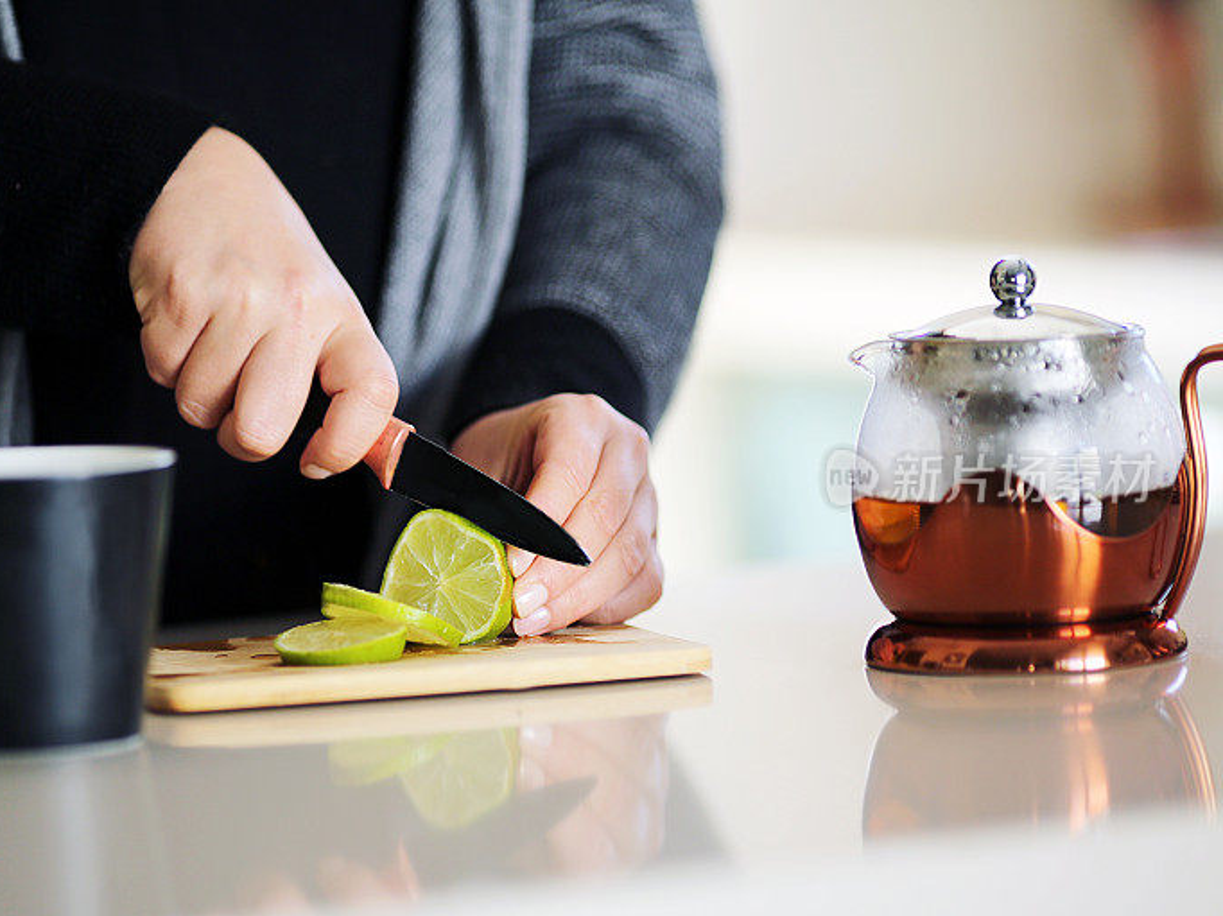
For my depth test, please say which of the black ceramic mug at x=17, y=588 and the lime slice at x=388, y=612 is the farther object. the lime slice
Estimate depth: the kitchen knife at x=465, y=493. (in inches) approx. 35.5 inches
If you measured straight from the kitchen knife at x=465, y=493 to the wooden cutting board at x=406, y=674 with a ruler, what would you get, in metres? approx. 0.100 metres
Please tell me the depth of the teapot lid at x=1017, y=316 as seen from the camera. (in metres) approx. 0.849 metres
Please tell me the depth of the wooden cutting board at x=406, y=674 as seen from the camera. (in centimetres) approx. 82.3 centimetres
